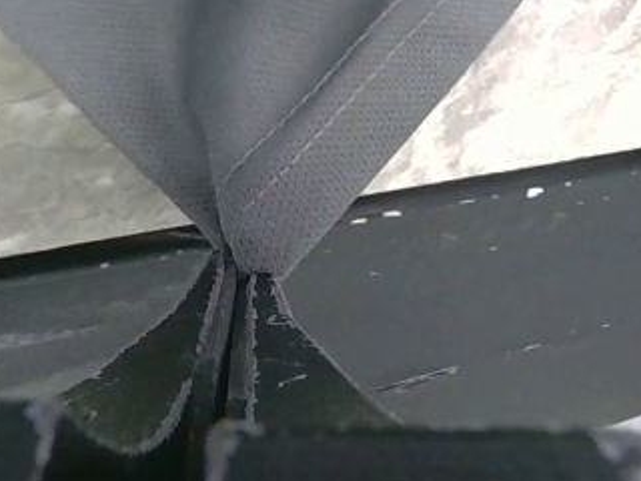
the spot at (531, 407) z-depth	302 millimeters
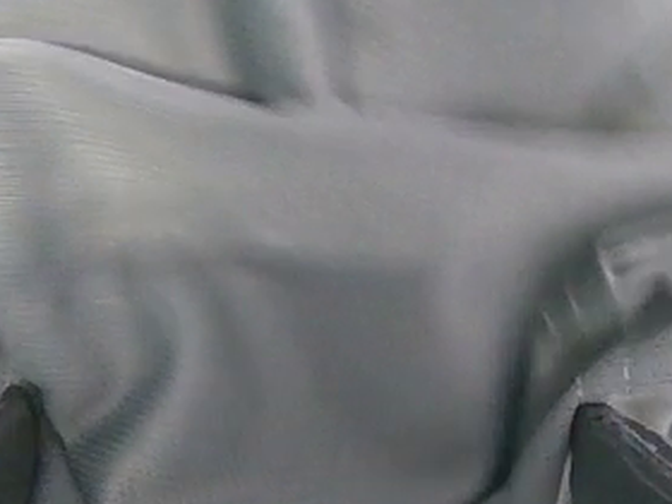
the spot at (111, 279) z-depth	142 millimeters
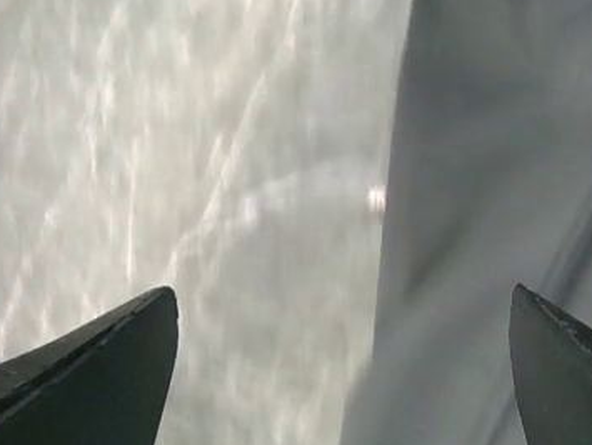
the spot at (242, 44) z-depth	371 millimeters
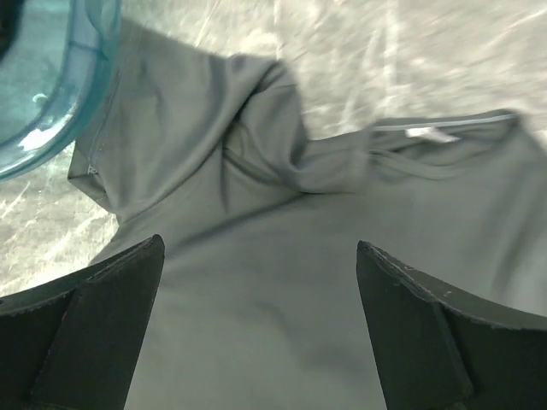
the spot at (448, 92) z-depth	295 millimeters
